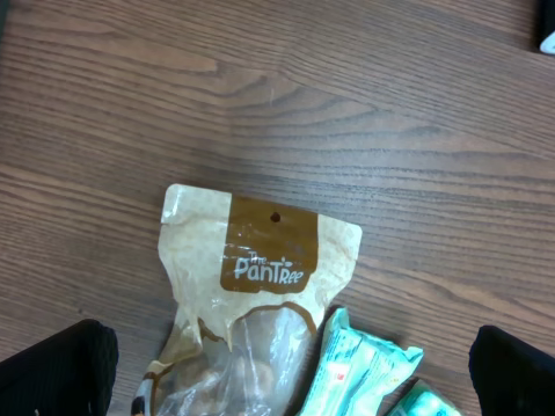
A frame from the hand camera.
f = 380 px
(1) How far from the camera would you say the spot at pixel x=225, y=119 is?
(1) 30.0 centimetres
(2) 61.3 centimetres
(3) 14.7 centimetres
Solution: 1
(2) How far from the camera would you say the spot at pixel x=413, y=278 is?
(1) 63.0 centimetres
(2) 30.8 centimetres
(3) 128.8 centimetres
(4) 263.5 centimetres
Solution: 2
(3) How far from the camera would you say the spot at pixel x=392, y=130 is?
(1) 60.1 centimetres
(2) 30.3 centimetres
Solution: 2
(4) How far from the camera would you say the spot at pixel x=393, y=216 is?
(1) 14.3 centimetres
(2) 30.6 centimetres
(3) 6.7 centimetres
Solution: 2
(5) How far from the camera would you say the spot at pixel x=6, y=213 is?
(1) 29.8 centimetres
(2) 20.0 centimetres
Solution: 1
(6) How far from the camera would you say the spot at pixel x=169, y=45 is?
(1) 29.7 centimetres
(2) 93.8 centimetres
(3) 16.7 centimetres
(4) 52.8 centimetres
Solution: 1
